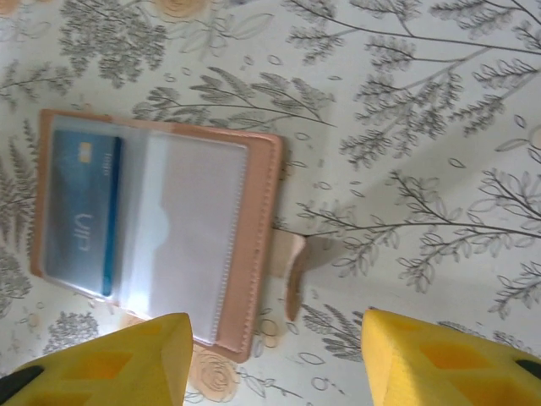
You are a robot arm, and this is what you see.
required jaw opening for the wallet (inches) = 4.0
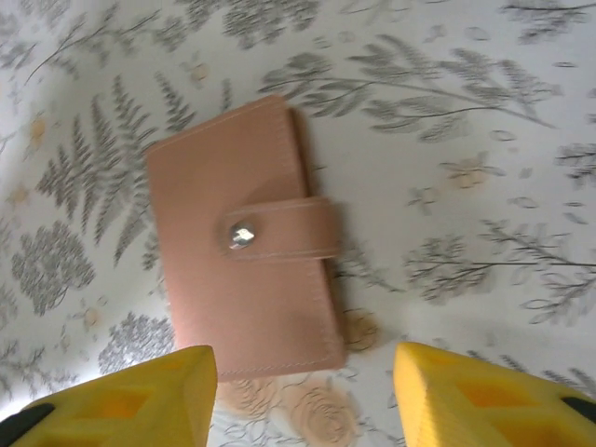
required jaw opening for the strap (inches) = 0.8
